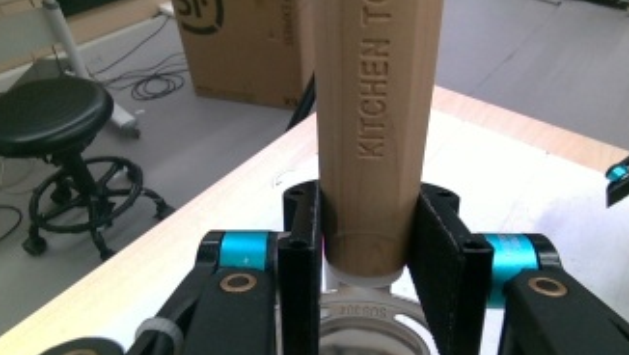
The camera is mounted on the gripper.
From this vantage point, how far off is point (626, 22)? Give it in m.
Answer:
~2.56 m
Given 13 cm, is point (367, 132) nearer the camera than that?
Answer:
Yes
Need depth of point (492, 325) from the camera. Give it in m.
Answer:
~0.38 m
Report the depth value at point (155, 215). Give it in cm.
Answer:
~138 cm
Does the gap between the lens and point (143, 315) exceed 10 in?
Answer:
Yes
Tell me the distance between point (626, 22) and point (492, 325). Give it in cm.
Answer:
~301 cm
